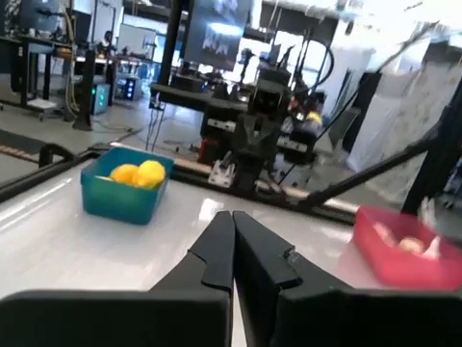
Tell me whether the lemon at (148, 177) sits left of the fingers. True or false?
true
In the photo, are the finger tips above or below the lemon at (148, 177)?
The finger tips appear below the lemon at (148, 177) in the photo.
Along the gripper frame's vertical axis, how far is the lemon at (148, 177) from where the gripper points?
The TCP, moving up or down in gripper coordinates to center on the lemon at (148, 177), needs to go 119 mm down.
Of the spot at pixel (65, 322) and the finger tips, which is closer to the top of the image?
The finger tips are nearer the top of the image than the spot at pixel (65, 322).
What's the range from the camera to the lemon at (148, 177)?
The lemon at (148, 177) sits 506 mm from the camera.
